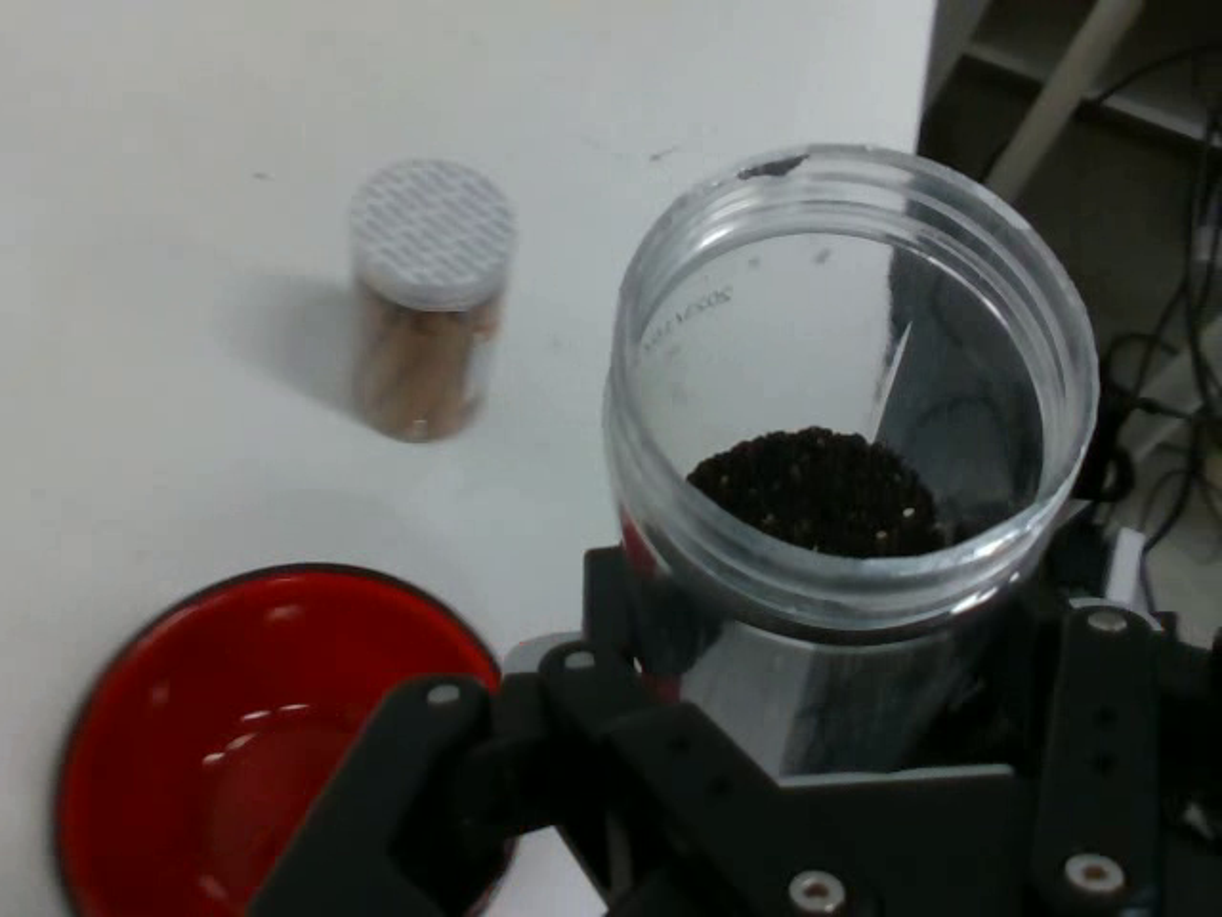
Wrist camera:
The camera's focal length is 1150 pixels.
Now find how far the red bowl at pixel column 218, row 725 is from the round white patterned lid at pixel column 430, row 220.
Just about 0.205 metres.
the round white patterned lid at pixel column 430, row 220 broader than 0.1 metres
No.
